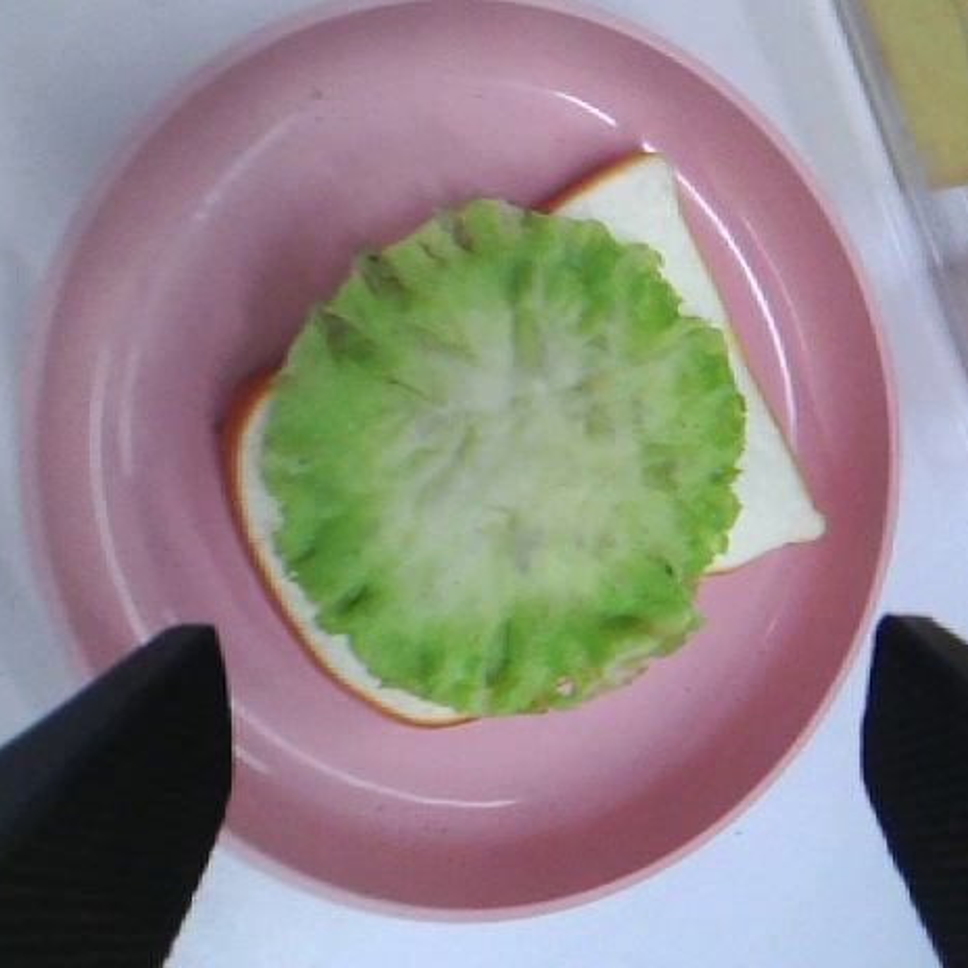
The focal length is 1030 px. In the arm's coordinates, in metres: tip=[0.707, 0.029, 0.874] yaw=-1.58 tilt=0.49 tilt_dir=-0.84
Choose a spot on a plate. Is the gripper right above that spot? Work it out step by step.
Plate: pixel (393, 103)
Where the gripper would land: (347, 545)
Offset right in the image ~ 0.013 m
Offset up in the image ~ 0.100 m
Image right, in the arm's axes = (cos(yaw), sin(yaw)) = (cos(-1.58), sin(-1.58)) = (-0.009, -1.000)
Image up, in the arm's axes = (-sin(yaw), cos(yaw)) = (1.000, -0.009)
Move = offset right * image right + offset up * image up = 0.013 * (-0.009, -1.000) + 0.100 * (1.000, -0.009) = (0.100, -0.014) m
Target = tip + move = (0.707, 0.029) + (0.100, -0.014) = (0.807, 0.015) m
Distance to move = sqrt(0.100**2 + (-0.014)**2) = 0.101 m
Lined up (within 0.02 m)? 0.101 >= 0.02, so no
